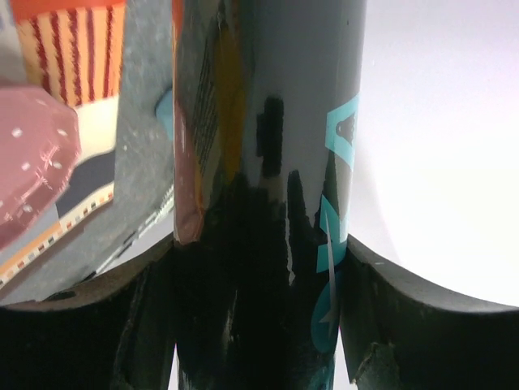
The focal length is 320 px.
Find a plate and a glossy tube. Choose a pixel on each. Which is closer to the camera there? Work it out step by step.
Plate: at (32, 162), depth ~ 26.3 cm
Glossy tube: at (276, 122), depth ~ 8.5 cm
Compare the depths: 8.5 < 26.3
Closer to the camera: glossy tube
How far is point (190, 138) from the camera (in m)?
0.093
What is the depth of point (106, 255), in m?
0.716
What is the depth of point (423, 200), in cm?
72.5
